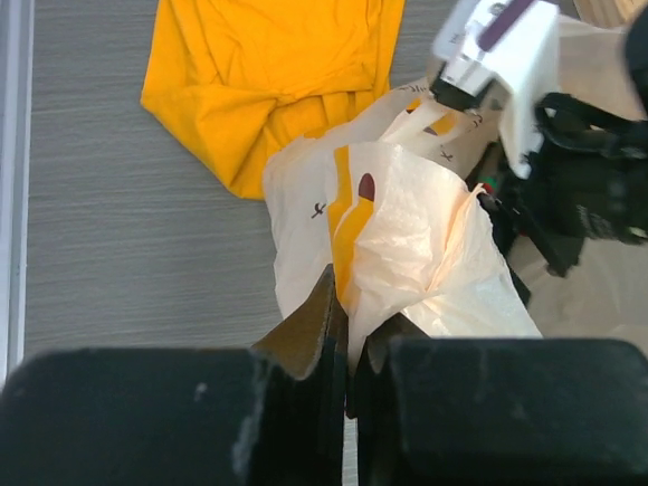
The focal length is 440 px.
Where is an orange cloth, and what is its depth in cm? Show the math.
Pixel: (274, 43)
Edges: (151, 52), (388, 81)
Apparent size = √((388 − 151)² + (81 − 52)²) = 239 px
Actual size ≈ 23.0 cm
Depth = focal length × actual size / apparent size = 440 × 23.0 / 239 = 42.3 cm
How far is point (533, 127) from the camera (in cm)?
21.0
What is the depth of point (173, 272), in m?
0.382
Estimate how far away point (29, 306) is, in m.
0.366
